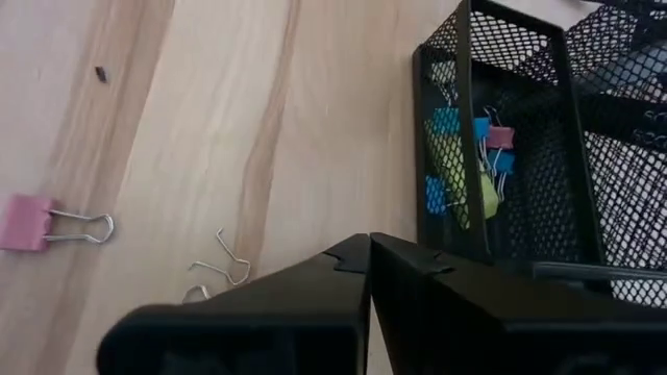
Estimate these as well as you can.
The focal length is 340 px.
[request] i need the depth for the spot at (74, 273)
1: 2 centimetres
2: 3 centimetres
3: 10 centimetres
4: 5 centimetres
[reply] 3
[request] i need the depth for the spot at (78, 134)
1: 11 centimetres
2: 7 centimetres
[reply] 1
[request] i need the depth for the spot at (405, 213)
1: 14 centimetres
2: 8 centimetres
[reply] 1
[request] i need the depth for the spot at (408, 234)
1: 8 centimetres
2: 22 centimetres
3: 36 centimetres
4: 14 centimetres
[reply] 4
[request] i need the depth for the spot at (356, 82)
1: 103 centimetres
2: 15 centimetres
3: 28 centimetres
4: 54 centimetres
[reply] 2
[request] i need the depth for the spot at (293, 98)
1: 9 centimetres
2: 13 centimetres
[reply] 2
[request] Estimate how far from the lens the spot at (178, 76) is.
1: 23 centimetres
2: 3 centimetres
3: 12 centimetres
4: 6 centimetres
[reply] 3
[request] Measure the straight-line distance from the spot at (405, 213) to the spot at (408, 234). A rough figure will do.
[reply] 1 centimetre
